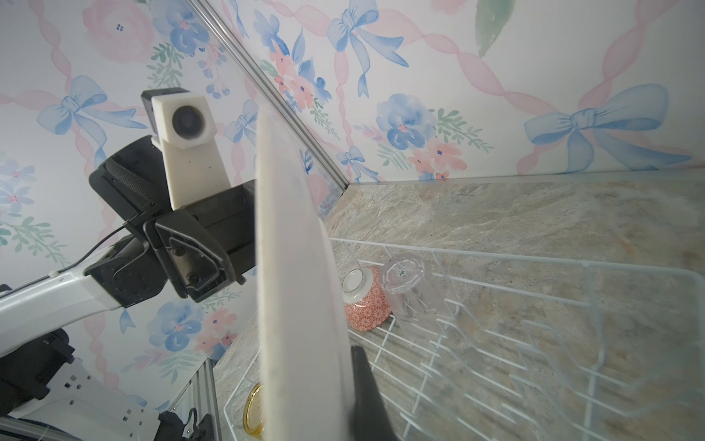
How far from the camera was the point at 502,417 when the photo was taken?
0.880 ft

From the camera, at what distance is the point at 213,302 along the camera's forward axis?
779 millimetres

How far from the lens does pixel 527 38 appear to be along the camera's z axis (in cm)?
32.5

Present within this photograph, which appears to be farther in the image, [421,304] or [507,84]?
[507,84]

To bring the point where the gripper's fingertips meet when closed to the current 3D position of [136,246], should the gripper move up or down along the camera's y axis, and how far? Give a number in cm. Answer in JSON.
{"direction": "up", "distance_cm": 2.6}

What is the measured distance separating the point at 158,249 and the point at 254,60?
30.06 inches

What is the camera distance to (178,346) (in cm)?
73.9

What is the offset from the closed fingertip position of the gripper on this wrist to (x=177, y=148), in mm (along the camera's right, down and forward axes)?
(-115, -100, 89)

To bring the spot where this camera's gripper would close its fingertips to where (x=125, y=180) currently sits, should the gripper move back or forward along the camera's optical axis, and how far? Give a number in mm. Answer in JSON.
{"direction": "forward", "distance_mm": 134}

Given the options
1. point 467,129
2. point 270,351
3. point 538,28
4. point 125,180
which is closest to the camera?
point 270,351

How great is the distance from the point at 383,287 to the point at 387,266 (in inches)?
1.37

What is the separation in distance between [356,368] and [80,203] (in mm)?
808

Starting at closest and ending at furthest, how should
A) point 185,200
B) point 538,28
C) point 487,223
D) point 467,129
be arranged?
point 185,200, point 538,28, point 487,223, point 467,129

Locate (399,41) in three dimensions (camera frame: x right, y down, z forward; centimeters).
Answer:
(11.6, -29.7, 43.7)

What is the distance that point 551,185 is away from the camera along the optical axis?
1.305 ft

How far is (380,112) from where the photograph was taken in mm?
586

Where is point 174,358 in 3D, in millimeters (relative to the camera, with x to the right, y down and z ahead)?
(-474, 387, 738)

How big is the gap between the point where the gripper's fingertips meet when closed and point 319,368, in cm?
3.3

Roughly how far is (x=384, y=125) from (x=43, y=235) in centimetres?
82.9

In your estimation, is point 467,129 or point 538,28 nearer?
point 538,28

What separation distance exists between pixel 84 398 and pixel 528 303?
648 mm

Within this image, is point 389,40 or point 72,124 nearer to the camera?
point 389,40

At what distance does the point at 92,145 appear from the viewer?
23.42 inches

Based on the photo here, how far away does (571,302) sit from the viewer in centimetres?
28.1

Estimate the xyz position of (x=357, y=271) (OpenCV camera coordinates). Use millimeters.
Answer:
(44, 88, 453)

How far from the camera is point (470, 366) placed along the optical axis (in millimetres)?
316
